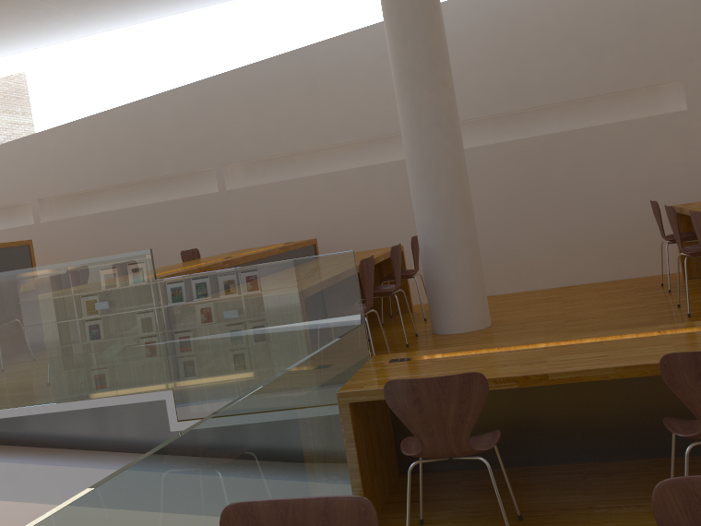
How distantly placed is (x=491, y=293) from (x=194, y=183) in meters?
3.25

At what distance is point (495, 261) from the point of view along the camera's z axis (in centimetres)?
765

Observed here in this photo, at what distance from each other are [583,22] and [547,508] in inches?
200

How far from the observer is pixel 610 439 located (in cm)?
393

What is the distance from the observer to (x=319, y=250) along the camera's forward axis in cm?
802

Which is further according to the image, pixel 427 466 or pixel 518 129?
pixel 518 129

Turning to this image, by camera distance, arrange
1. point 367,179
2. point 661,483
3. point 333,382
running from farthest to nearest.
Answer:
point 367,179 → point 333,382 → point 661,483

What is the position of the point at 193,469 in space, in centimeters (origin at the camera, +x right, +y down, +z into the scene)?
(-47, 61, 244)

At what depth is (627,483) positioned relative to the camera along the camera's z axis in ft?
12.0

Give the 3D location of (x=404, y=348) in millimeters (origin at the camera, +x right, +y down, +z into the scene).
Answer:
(362, 575, 5596)

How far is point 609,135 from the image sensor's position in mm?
7313

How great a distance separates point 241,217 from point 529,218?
2.80 meters

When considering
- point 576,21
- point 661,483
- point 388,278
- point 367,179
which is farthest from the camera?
point 367,179

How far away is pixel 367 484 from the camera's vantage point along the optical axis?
140 inches

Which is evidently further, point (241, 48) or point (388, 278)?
point (241, 48)

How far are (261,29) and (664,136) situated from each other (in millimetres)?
3908

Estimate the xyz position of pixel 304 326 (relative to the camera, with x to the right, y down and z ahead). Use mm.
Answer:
(-237, 326, 4239)

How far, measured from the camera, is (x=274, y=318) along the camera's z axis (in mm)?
4261

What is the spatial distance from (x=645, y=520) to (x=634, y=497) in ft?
0.79

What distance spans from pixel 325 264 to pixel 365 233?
12.2 feet

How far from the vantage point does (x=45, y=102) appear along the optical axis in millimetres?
8706

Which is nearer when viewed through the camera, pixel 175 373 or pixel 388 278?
pixel 175 373

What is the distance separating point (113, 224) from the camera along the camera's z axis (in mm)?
8514
